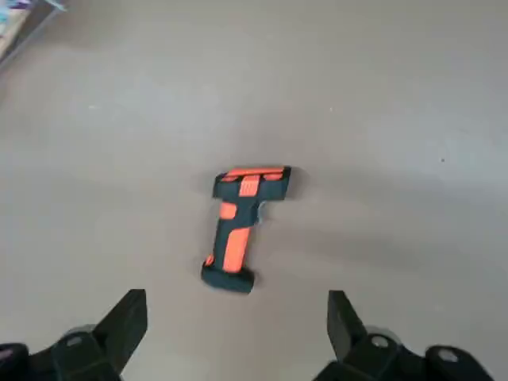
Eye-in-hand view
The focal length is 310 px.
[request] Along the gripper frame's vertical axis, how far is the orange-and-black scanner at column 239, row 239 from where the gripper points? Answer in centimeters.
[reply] down: 4.8
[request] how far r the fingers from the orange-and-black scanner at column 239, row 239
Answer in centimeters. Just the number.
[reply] 28.3
